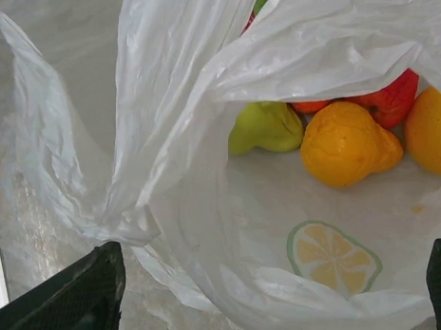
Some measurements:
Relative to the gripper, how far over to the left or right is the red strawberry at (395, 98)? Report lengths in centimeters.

Best guess: 9.4 cm right.

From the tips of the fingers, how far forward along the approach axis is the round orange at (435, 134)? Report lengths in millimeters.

180 mm from the fingertips.

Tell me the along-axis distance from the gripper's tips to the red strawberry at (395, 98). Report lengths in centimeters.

Roughly 20.3 cm.

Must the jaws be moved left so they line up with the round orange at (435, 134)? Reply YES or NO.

NO

